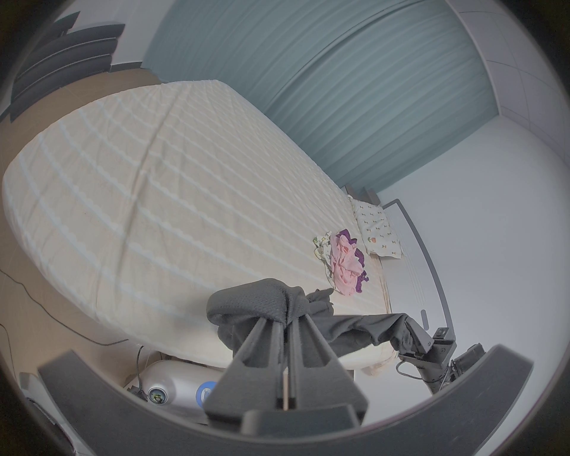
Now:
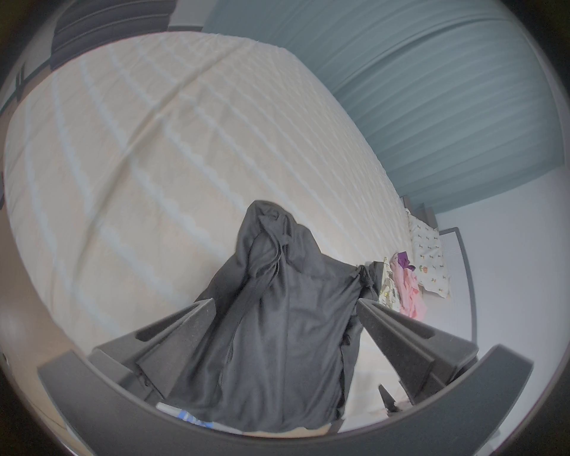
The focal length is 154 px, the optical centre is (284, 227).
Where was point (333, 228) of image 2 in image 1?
[271, 222]
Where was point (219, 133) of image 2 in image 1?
[183, 176]
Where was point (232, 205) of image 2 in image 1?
[201, 220]
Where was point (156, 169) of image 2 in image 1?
[152, 207]
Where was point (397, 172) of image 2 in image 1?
[334, 165]
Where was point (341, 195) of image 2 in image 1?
[275, 198]
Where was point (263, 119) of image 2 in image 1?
[208, 158]
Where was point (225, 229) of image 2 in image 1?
[200, 234]
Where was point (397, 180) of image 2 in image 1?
[336, 173]
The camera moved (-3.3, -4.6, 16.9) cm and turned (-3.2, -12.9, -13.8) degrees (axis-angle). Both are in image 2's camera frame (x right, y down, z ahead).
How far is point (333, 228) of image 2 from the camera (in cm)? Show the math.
Same point in image 1: (271, 222)
Lens distortion: small
With the camera's turn undone = (271, 222) rotated by (3.2, 12.9, 13.8) degrees = (308, 215)
Shift in x = 308 - 333 = -25 px
Pixels from centre = 308 - 284 = 24 px
Depth = (focal length × move right - pixels from centre × move ahead) / shift = (154 × (-3.3) - 24 × 16.9) / (-25) = (-508.2 - 405.6) / (-25) = -913.8 / (-25) = 36.6 cm
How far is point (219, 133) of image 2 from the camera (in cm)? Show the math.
Same point in image 1: (183, 176)
Lens distortion: too large to triangulate
Depth by eye ≈ 23.3 cm
